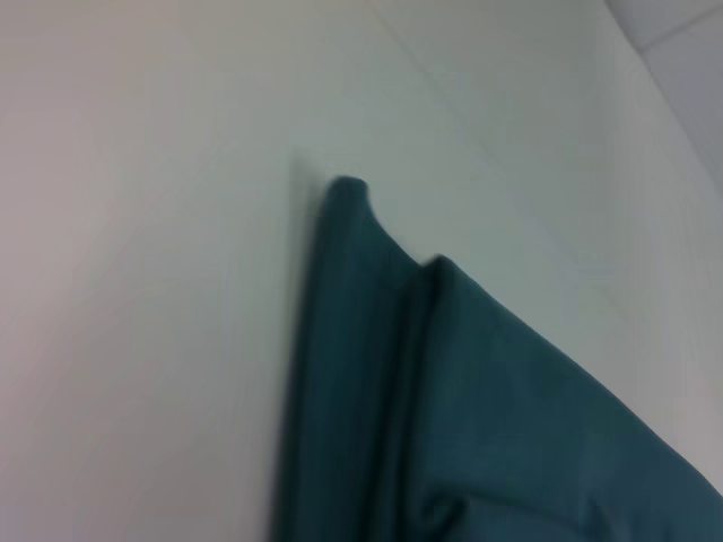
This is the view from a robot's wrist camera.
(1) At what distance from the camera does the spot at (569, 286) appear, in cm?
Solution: 42.2 centimetres
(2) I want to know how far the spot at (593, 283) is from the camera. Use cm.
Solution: 46.0 centimetres
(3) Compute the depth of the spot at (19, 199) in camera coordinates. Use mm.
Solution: 157 millimetres
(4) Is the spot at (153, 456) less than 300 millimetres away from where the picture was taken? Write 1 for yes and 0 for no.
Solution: 1
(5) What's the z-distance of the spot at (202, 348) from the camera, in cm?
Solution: 18.4 centimetres
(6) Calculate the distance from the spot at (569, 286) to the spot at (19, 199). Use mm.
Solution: 337 millimetres
